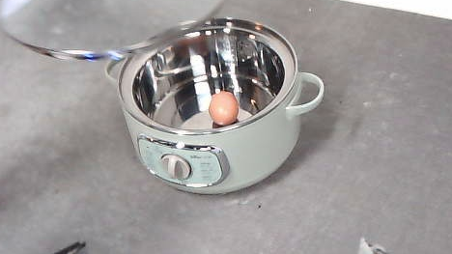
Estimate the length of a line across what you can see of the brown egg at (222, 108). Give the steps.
True size ~ 4.0 cm
Endpoints: (209, 108), (238, 108)
Size in the image = 238 - 209 = 29 px
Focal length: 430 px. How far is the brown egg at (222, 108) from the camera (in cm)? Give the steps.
Depth = focal length * true size / size in the image = 430 * 4.0 / 29 = 59.3 cm
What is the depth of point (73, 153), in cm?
67.9
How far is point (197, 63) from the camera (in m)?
0.62
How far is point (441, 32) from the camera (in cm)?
76.7
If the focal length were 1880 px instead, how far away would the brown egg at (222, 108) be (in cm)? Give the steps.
Depth = focal length * true size / size in the image = 1880 * 4.0 / 29 = 259.3 cm
